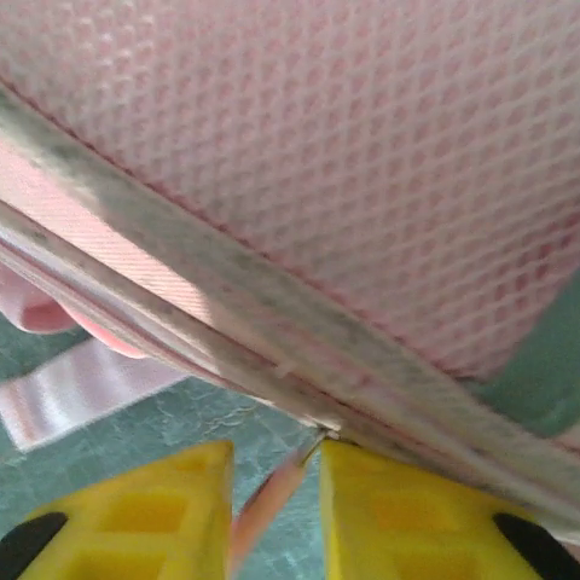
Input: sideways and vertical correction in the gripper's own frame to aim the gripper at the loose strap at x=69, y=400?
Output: left 7.7 cm; down 4.1 cm
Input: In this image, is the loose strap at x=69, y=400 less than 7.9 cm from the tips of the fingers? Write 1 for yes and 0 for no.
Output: 0
